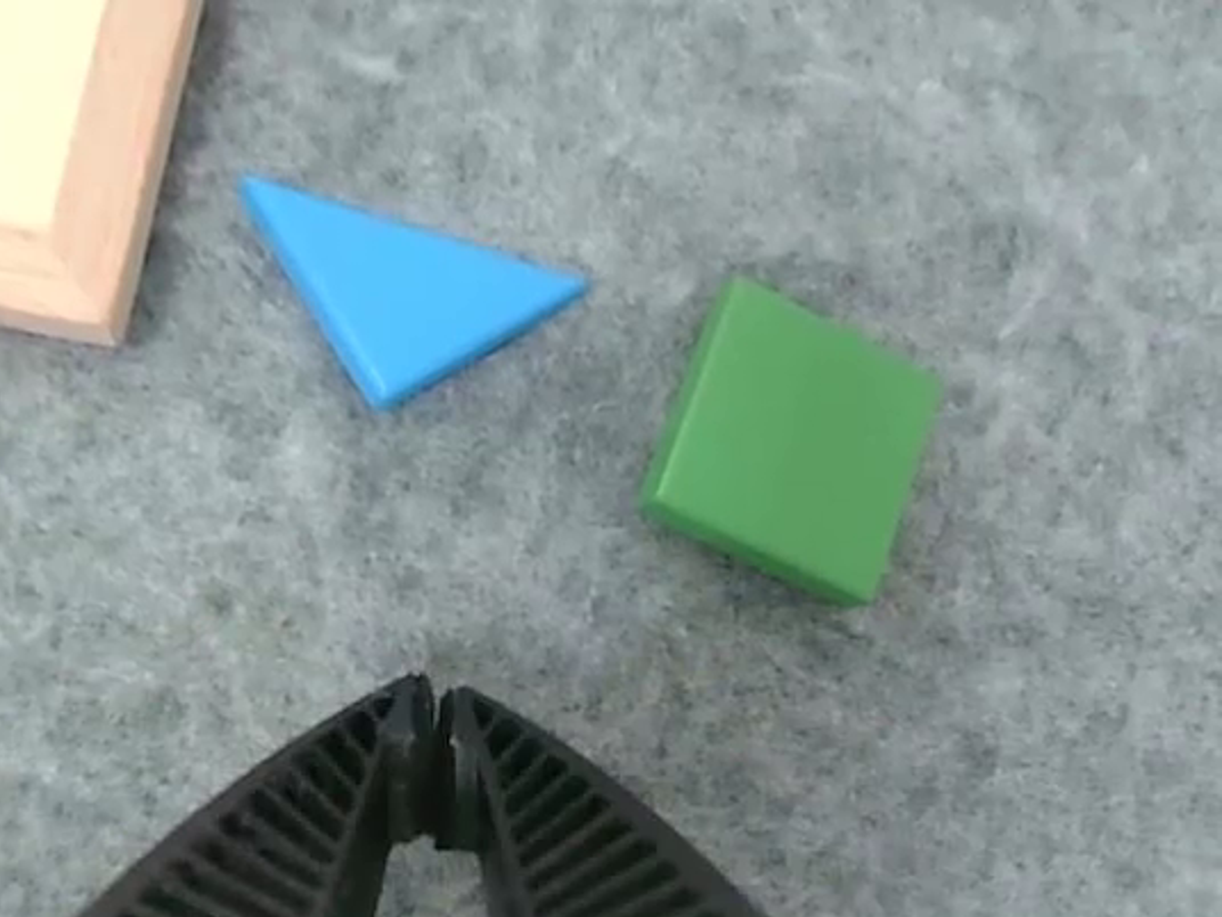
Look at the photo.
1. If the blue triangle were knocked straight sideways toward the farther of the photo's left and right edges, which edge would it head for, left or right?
right
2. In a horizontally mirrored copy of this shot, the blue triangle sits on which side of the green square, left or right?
right
